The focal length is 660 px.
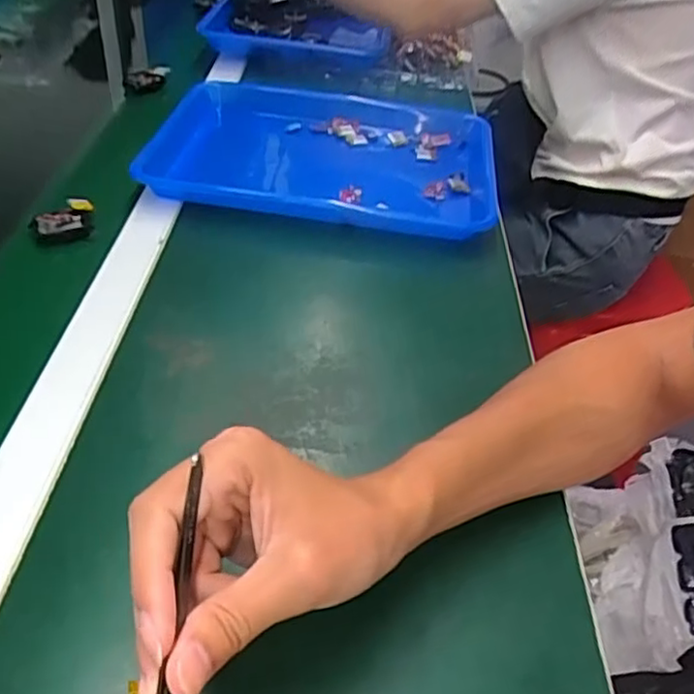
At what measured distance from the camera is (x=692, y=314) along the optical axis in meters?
0.420

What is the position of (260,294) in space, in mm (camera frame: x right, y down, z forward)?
(-70, -42, 531)

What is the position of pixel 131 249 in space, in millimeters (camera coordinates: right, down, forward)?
(-176, -79, 536)

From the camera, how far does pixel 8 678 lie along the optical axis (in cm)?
28.4

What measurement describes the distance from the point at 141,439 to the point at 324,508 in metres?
0.173

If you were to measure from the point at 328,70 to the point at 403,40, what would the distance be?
0.423ft

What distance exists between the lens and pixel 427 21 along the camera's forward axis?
87.2 cm

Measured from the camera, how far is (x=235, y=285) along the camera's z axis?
539mm

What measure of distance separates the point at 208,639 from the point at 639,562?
2.732 ft

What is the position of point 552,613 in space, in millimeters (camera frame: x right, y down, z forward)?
(105, 137, 342)

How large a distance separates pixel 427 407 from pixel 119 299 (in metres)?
0.247

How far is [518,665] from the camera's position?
31.6 centimetres

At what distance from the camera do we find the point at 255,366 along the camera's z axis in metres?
0.463

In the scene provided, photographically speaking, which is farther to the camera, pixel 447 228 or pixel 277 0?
pixel 277 0

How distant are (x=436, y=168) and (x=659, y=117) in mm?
359

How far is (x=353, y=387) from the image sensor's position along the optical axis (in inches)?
17.96

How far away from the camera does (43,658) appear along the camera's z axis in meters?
0.293

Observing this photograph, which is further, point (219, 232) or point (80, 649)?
point (219, 232)

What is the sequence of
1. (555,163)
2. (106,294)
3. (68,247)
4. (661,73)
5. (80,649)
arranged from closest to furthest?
(80,649)
(106,294)
(68,247)
(661,73)
(555,163)

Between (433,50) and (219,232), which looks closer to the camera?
(219,232)

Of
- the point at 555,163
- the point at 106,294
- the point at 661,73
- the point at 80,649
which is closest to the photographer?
the point at 80,649

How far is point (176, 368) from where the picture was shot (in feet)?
1.477

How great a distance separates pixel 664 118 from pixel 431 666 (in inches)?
31.16
